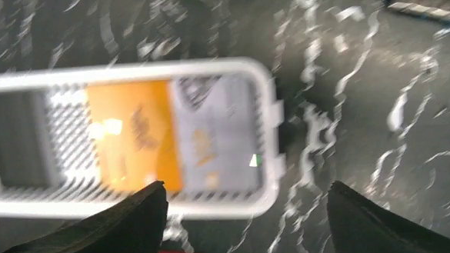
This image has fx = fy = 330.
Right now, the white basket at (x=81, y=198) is 20.2 centimeters from the gripper tips.
